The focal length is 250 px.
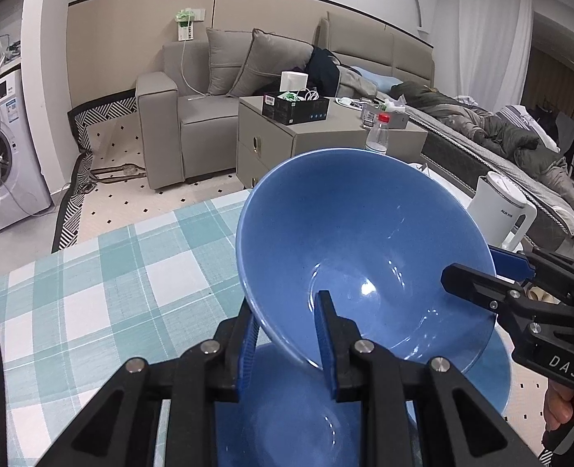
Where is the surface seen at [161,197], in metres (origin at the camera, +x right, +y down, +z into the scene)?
(-0.623, -0.177, 1.147)

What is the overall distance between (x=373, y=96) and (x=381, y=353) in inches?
64.17

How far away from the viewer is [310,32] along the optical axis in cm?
160.1

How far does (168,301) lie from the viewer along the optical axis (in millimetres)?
296

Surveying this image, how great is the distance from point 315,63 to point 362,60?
0.964 meters

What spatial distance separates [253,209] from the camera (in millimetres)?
135

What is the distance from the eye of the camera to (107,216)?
3.280 ft

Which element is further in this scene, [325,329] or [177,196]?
[177,196]

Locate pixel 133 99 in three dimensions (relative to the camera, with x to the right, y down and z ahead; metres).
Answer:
(-1.051, -0.912, 1.320)

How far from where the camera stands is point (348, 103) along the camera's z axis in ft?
3.226

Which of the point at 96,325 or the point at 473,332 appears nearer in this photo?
the point at 473,332

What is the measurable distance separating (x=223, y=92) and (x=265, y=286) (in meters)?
1.593

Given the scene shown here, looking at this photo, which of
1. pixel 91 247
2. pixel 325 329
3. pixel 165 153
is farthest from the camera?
pixel 165 153

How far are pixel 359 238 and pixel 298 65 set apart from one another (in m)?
1.462

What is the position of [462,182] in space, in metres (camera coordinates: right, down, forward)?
(1.014, -0.294, 1.190)

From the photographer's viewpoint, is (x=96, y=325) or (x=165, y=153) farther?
(x=165, y=153)

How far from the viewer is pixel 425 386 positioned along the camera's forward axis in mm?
61

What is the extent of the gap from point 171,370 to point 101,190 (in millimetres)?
1492

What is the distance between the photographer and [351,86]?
1289mm

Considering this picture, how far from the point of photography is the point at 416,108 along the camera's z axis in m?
1.467

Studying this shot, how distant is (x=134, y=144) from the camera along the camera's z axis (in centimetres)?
152.5

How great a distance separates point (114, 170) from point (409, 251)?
5.434 feet

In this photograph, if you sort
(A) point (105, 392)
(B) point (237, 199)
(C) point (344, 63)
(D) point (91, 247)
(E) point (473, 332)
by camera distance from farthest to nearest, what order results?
(C) point (344, 63), (B) point (237, 199), (D) point (91, 247), (E) point (473, 332), (A) point (105, 392)
